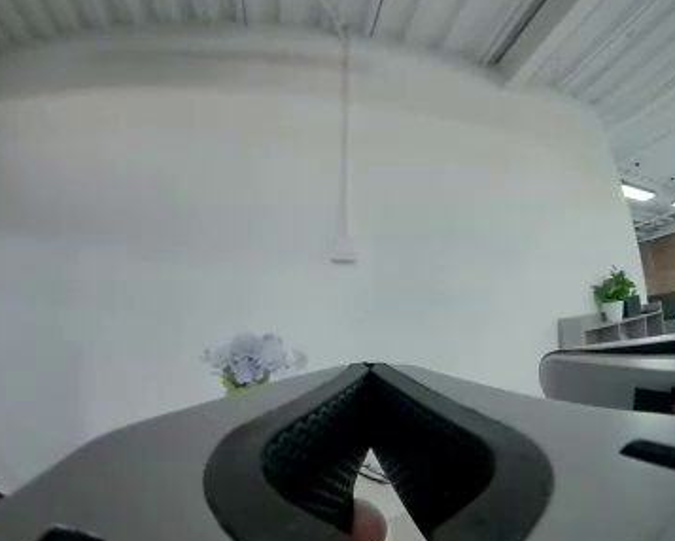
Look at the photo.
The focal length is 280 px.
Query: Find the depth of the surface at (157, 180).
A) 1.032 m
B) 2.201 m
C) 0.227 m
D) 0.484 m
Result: A
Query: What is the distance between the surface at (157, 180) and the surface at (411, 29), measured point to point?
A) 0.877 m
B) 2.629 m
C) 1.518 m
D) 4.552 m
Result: C
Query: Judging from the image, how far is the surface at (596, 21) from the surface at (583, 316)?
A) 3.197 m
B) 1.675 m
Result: B
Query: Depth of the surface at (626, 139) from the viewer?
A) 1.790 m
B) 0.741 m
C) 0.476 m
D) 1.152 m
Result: A
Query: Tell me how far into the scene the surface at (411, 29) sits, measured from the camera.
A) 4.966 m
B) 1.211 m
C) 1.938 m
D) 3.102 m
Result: B
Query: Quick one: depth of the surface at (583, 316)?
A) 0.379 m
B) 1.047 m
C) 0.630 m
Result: B
